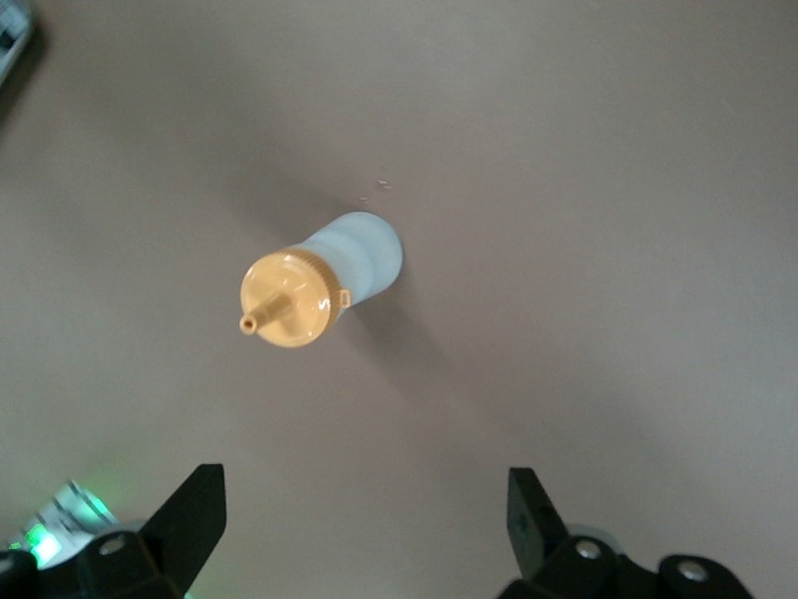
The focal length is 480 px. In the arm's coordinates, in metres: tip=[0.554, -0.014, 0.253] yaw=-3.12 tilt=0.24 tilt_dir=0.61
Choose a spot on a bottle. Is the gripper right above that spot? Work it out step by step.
Bottle: at (297, 290)
Spot straight below the gripper: (446, 299)
Gap right in the image ≈ -0.067 m
Gap up in the image ≈ 0.039 m
Image right, in the arm's axes = (cos(yaw), sin(yaw)) = (cos(-3.12), sin(-3.12)) = (-1.000, -0.022)
Image up, in the arm's axes = (-sin(yaw), cos(yaw)) = (0.022, -1.000)
Move = gap right × image right + gap up × image up = -0.067 × (-1.000, -0.022) + 0.039 × (0.022, -1.000) = (0.068, -0.038) m
Goal = tip + move = (0.554, -0.014) + (0.068, -0.038) = (0.622, -0.052) m
Length of the move = √(0.068² + (-0.038)²) = 0.078 m
Lined up (within 0.02 m)? 0.078 ≥ 0.02, so no
